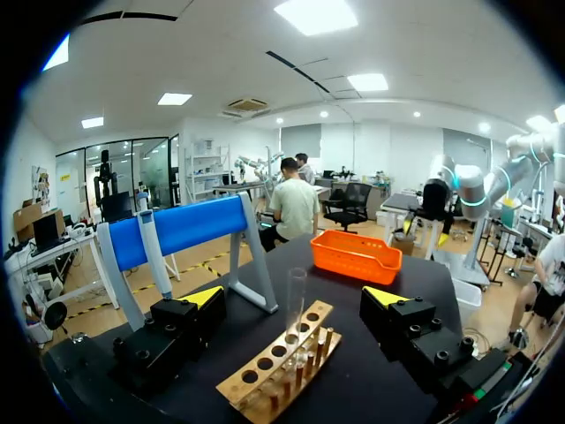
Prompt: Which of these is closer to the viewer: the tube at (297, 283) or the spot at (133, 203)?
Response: The tube at (297, 283) is closer to the camera.

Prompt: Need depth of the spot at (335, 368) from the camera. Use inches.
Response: Around 10.0 in.

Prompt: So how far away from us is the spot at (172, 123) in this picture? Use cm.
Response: The depth is 401.3 cm.

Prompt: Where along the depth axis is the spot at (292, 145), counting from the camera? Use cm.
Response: The spot at (292, 145) sits about 599.7 cm away.

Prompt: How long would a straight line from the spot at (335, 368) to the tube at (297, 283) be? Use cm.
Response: ~21.6 cm

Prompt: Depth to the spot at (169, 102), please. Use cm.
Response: Looks like 256.0 cm.

